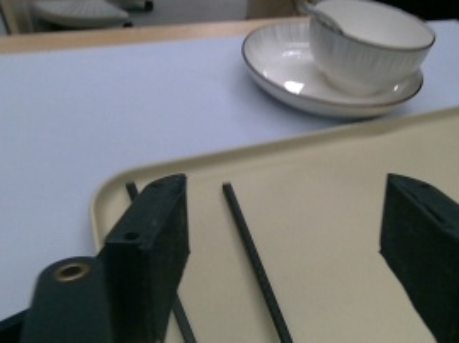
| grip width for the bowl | 10.2 centimetres. |
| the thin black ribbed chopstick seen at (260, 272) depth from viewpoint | 20.9 centimetres. |
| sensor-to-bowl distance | 30.6 centimetres. |
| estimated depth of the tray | 27.5 centimetres. |
